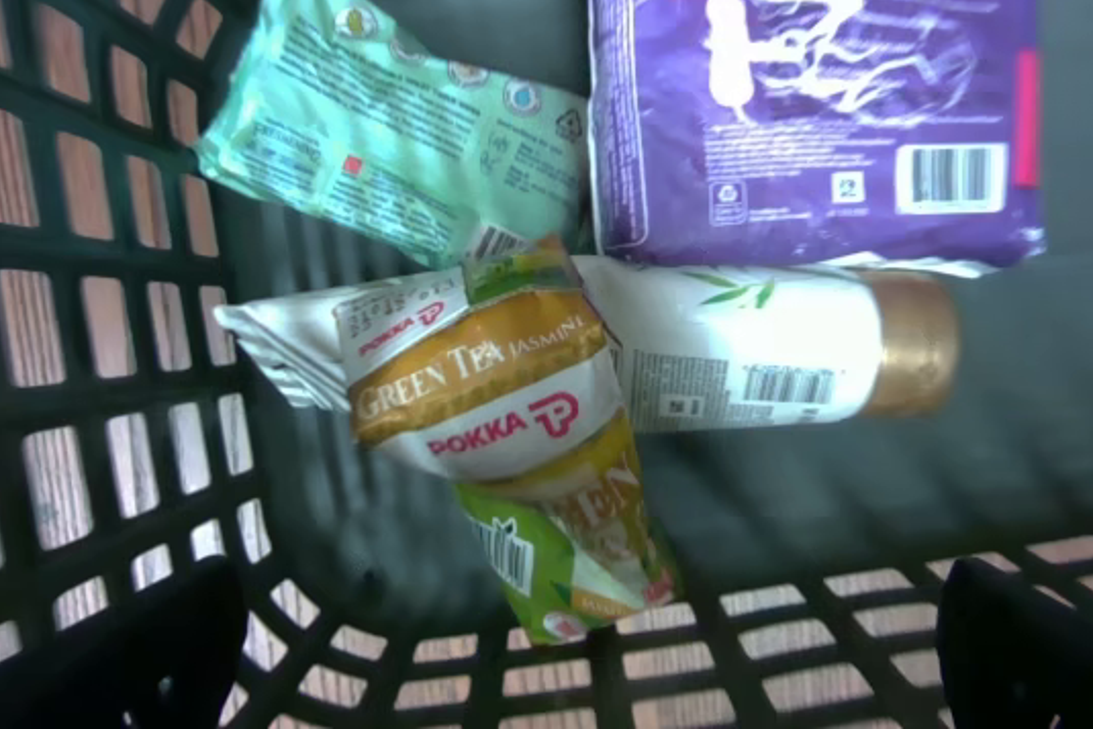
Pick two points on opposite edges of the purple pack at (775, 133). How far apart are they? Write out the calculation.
Actual size ≈ 12.8 cm
Edge pixels: (593, 133), (1038, 133)
Size in pixels = 1038 - 593 = 445 px
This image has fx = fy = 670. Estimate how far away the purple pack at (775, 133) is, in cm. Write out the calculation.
Depth = focal length * actual size / size in pixels = 670 * 12.8 / 445 = 19.3 cm
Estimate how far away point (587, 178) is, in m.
0.225
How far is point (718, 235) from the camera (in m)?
0.186
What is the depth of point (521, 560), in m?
0.197
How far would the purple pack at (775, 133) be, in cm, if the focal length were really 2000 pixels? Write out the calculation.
Depth = focal length * actual size / size in pixels = 2000 * 12.8 / 445 = 57.5 cm
